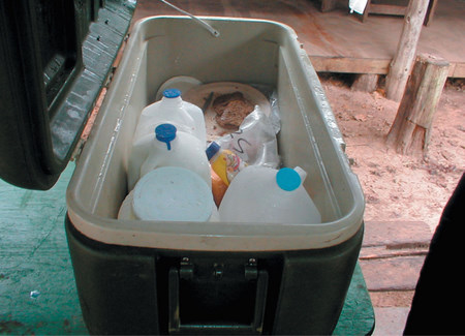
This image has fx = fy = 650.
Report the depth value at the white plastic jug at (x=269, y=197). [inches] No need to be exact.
42 in

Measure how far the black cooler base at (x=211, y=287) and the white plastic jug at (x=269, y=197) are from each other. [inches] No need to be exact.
9 in

